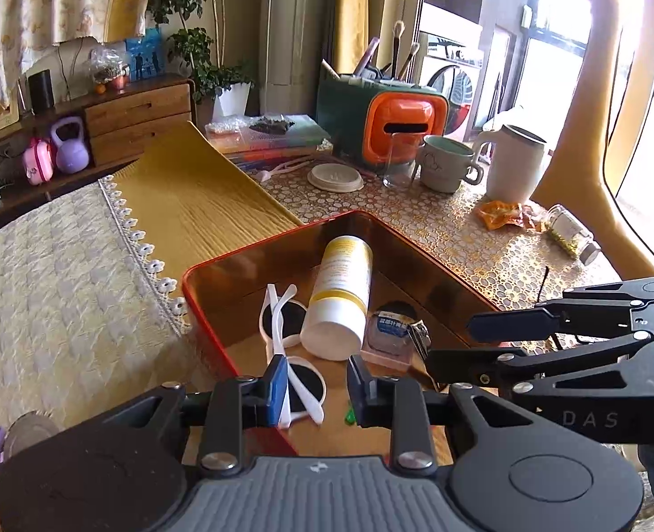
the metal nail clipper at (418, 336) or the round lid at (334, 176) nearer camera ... The metal nail clipper
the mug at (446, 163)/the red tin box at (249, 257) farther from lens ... The mug
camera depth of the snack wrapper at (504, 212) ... 45.0 centimeters
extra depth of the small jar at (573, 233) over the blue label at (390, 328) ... 16.2 centimeters
